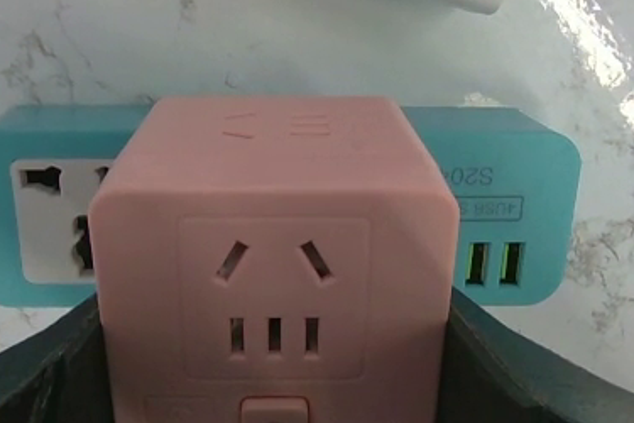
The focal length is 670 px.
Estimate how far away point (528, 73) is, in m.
0.19
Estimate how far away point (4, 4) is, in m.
0.18
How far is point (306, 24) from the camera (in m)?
0.18
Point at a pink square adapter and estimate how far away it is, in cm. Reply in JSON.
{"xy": [273, 236], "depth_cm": 10.5}
